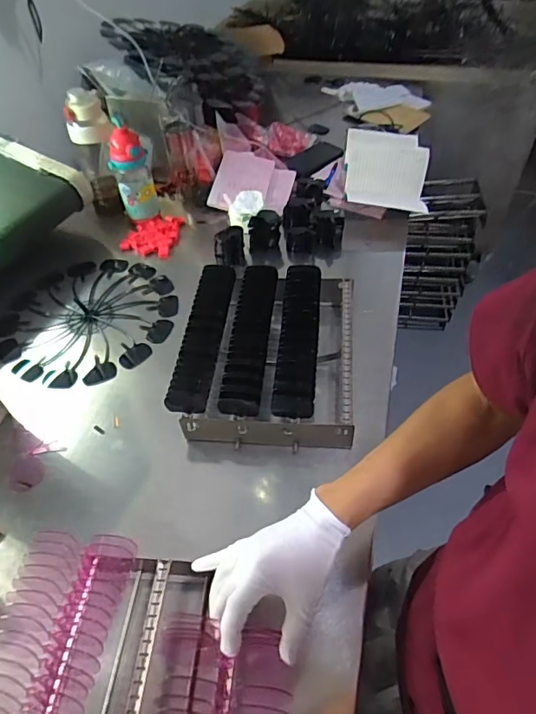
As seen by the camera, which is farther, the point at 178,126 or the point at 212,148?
the point at 212,148

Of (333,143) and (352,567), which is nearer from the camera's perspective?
(352,567)

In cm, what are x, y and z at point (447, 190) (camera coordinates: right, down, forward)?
(62.7, -58.2, 170.7)

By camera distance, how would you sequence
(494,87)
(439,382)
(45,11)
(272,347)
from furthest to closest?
(439,382), (494,87), (45,11), (272,347)

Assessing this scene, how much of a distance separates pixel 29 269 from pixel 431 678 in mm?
929

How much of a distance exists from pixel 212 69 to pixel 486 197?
112.4 centimetres

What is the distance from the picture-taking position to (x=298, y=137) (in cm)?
127.9

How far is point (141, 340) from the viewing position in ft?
2.891

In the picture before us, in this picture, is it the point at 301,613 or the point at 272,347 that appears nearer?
the point at 301,613

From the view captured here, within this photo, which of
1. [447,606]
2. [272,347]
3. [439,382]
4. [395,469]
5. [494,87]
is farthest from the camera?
[439,382]

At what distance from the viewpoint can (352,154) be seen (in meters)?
1.124

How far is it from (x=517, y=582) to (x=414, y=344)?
1.723 m

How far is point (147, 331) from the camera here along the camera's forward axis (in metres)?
0.893

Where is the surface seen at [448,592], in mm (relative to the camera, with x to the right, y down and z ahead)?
(155, 201, 419)

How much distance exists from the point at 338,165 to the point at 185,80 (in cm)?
40.4

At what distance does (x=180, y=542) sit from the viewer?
653 mm

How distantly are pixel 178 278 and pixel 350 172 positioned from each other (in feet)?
1.493

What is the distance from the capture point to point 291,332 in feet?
2.407

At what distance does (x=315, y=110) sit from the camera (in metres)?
1.439

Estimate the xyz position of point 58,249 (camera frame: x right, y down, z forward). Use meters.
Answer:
(-0.436, -0.223, 1.020)

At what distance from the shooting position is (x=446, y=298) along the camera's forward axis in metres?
1.880

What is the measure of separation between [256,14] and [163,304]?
1346 mm

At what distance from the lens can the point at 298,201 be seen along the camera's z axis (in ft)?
3.456
